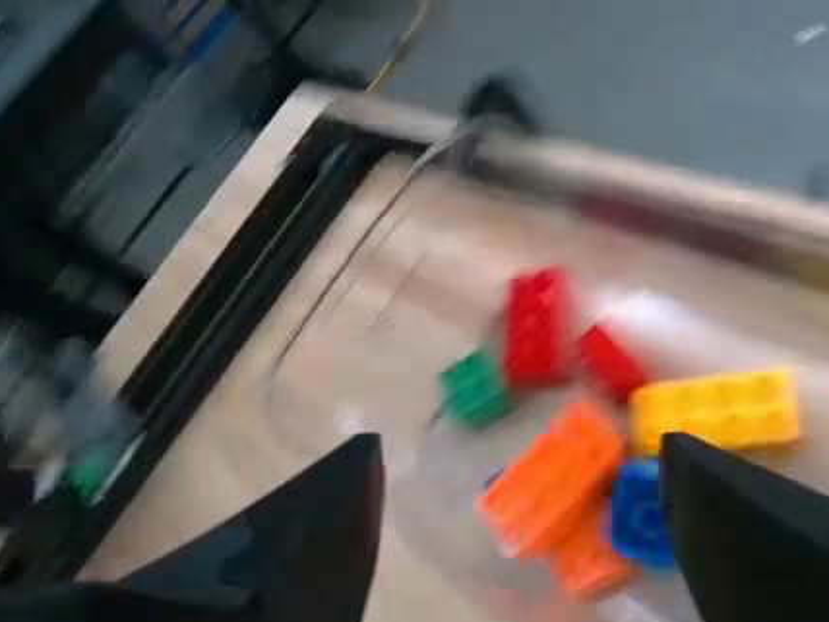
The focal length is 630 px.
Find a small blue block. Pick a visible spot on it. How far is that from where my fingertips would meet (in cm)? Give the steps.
Where the fingertips would meet: pixel (529, 458), depth ~ 10.9 cm
Small blue block: pixel (640, 524), depth ~ 25.7 cm
Forward = object depth - fingertip depth = 25.7 - 10.9 = 14.8 cm
Right of the fingertips ~ 5.9 cm
Down from the fingertips ~ 5.2 cm
Total distance = sqrt(forward**2 + right**2 + down**2) = sqrt(14.8**2 + 5.9**2 + 5.2**2) = 16.8 cm
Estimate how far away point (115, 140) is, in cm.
302.3
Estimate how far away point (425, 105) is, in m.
2.064
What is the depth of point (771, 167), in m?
1.367
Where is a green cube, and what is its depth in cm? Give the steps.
Position in the image: (477, 390)
Edges: (459, 361), (489, 422)
Span in the image = sqrt((489 - 459)**2 + (422 - 361)**2) = 68 px
Actual span ~ 3.7 cm
Depth = focal length * actual span / span in the image = 630 * 3.7 / 68 = 34.3 cm
